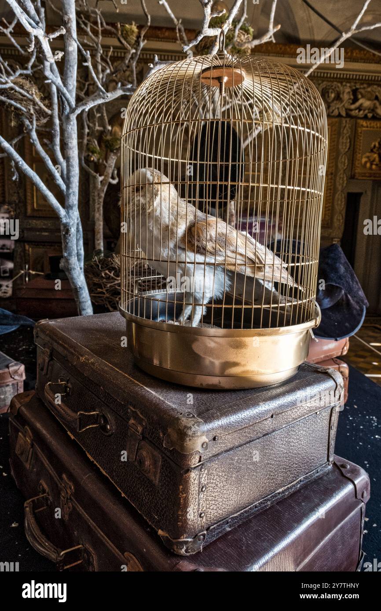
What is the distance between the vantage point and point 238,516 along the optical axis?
3.34 feet

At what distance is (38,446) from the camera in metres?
1.44

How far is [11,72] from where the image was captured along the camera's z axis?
237 cm

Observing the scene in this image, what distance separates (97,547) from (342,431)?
152cm

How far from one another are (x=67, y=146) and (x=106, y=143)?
1.22 m

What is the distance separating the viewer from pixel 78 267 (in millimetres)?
2553

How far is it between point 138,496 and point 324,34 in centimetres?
615

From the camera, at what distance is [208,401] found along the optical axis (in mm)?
1028

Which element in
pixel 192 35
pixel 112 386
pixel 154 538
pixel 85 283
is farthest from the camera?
pixel 192 35

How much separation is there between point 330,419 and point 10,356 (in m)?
2.68

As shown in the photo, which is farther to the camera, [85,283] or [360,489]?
[85,283]

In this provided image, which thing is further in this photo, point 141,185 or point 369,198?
point 369,198

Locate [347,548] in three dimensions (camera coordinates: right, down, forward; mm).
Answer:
(470, 726, 1205)

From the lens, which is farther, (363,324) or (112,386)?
(363,324)

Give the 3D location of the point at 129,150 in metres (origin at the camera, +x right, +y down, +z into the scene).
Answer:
(-0.19, -0.49, 1.28)

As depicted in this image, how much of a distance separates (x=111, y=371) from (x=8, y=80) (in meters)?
1.86

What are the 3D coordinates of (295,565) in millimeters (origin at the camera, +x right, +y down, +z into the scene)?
(263, 650, 1007)

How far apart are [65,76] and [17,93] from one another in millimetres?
545

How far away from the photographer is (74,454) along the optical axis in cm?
128

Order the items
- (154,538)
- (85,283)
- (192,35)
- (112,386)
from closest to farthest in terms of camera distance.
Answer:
(154,538)
(112,386)
(85,283)
(192,35)

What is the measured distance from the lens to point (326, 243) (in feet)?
18.3

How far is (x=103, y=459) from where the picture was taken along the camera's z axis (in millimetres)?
1162

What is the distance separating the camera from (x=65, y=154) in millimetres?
2365
